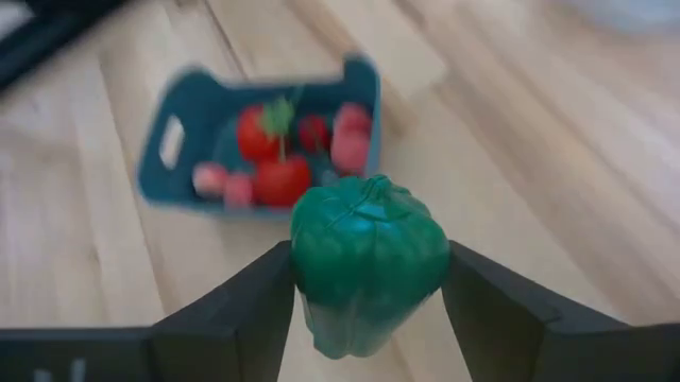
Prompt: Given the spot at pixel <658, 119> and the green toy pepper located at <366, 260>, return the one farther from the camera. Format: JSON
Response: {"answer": "spot at pixel <658, 119>"}

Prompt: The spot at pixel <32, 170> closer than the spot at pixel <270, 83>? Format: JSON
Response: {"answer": false}

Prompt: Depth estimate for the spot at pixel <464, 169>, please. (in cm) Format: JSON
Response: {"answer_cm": 22.3}

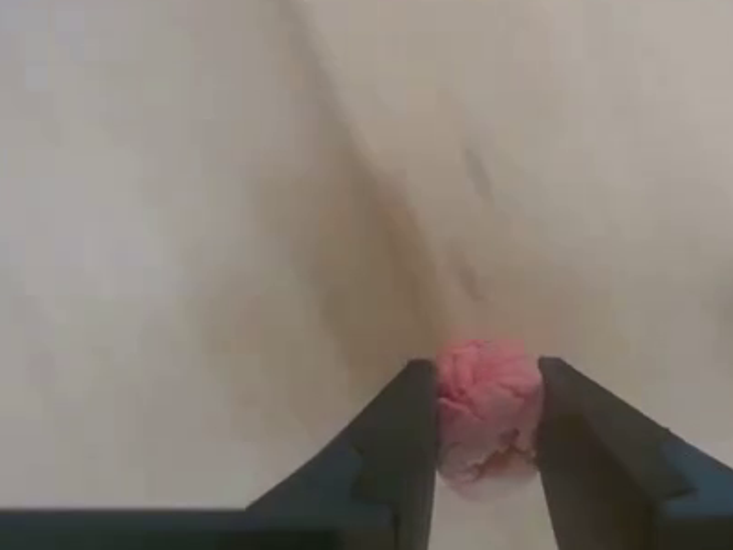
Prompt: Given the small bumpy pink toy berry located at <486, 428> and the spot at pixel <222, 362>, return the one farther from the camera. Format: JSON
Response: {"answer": "spot at pixel <222, 362>"}

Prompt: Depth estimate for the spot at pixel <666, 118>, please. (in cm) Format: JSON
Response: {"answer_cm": 11.8}

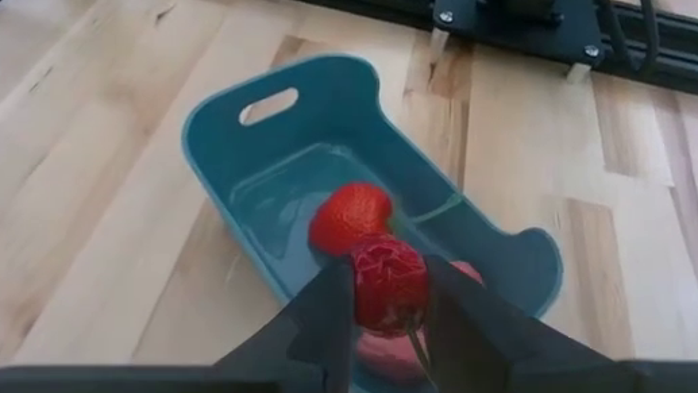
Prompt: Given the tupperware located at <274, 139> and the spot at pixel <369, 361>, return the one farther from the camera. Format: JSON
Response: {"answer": "tupperware located at <274, 139>"}

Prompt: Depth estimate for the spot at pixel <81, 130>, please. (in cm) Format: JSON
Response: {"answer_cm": 25.0}

